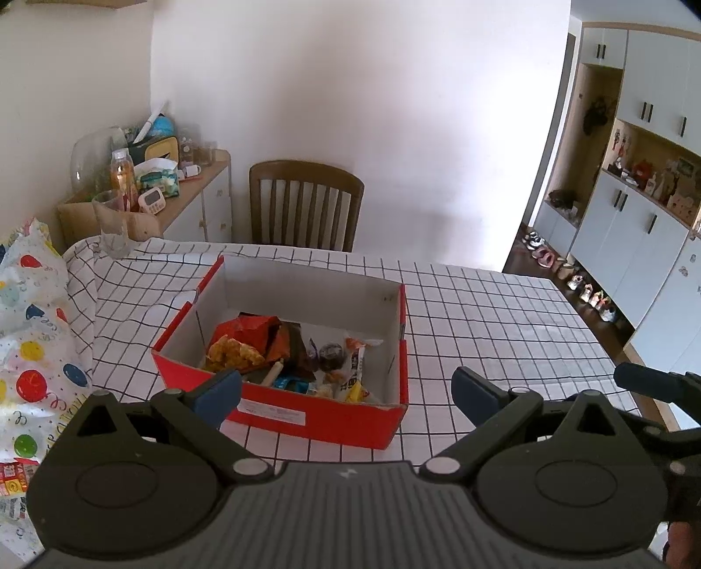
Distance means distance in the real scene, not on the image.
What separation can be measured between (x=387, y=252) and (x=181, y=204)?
88.1 cm

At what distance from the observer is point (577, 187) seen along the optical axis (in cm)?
243.4

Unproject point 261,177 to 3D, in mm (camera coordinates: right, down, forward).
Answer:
(-316, -425, 1142)

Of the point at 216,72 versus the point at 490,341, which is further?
the point at 216,72

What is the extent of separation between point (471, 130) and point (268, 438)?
120.7cm

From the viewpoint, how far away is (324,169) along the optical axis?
1112 millimetres

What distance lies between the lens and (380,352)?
1.572ft

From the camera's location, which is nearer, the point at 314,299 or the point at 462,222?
the point at 314,299

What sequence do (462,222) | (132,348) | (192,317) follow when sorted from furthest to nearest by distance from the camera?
(462,222)
(132,348)
(192,317)

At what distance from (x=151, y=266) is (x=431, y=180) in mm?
1035

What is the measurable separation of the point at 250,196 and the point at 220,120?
325 millimetres

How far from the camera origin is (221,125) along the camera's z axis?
1.042 metres

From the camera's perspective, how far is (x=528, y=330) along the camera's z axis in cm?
56.5

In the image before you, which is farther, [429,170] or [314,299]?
[429,170]

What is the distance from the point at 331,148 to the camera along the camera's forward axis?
112.7 cm

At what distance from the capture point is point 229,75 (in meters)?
0.929

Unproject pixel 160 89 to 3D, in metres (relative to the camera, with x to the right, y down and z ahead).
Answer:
(-0.704, -0.767, 0.916)

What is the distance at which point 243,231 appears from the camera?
131.2cm

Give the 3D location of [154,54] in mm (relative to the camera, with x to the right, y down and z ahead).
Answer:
(-719, -886, 823)

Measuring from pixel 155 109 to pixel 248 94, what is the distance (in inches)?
13.60

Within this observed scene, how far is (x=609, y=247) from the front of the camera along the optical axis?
1.810 m

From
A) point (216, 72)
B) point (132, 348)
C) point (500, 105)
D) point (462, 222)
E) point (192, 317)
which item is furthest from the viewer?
point (462, 222)

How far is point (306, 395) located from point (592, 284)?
261.2 cm
